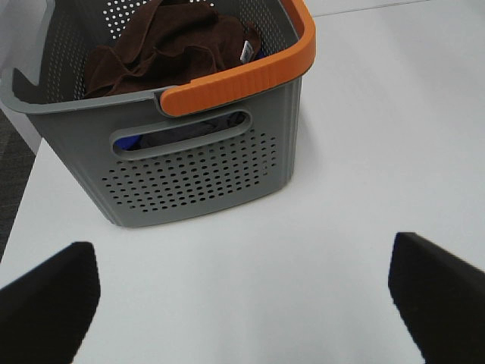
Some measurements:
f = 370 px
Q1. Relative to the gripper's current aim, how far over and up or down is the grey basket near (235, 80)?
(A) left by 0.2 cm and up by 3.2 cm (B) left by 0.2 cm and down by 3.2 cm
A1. A

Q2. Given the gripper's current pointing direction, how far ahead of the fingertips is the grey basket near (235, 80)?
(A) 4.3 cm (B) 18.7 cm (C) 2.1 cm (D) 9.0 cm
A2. B

